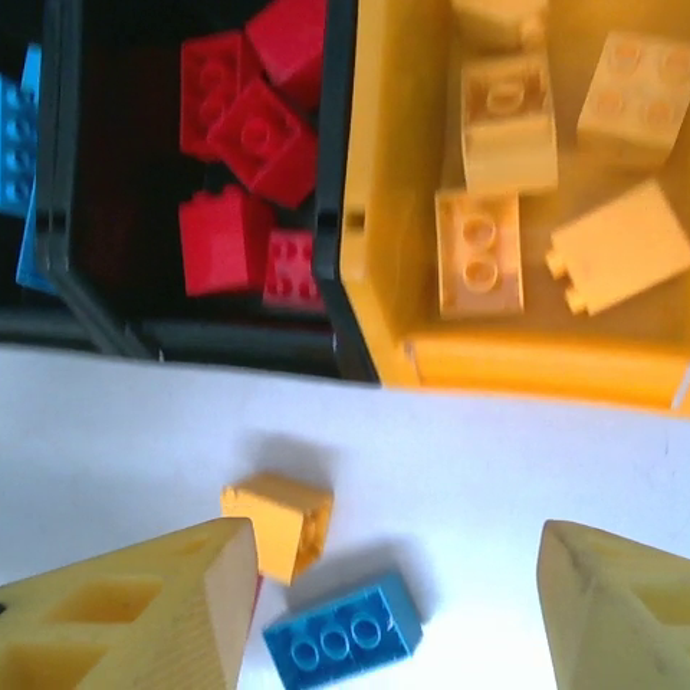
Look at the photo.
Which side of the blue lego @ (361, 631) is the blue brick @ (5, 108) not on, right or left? right
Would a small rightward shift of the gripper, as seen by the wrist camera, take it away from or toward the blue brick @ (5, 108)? away from
